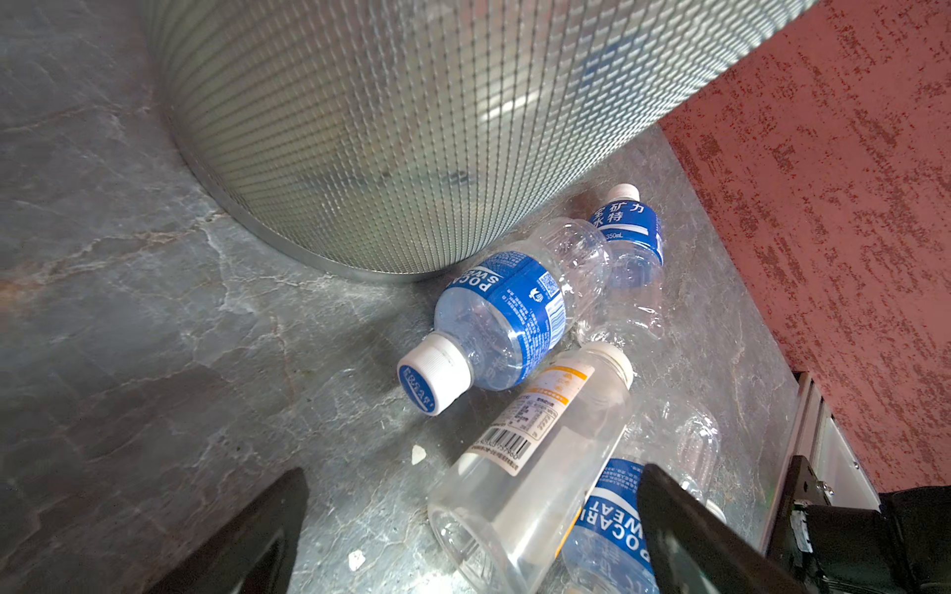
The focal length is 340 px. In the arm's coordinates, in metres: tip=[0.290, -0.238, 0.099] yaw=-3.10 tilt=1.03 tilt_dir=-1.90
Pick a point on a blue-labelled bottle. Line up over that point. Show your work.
Blue-labelled bottle: at (506, 310)
Where the gripper would land: (373, 481)
Offset right in the picture ≈ 0.037 m
Offset up in the picture ≈ 0.070 m
Picture right, in the arm's axes = (cos(yaw), sin(yaw)) = (cos(-3.10), sin(-3.10)) = (-0.999, -0.042)
Picture up, in the arm's axes = (-sin(yaw), cos(yaw)) = (0.042, -0.999)
Move = offset right · picture right + offset up · picture up = 0.037 · (-0.999, -0.042) + 0.070 · (0.042, -0.999) = (-0.034, -0.071) m
New position = tip + move = (0.290, -0.238) + (-0.034, -0.071) = (0.256, -0.309) m
Distance to move = √((-0.034)² + (-0.071)²) = 0.079 m
Lined up before moving (within 0.02 m)? 0.079 ≥ 0.02, so no
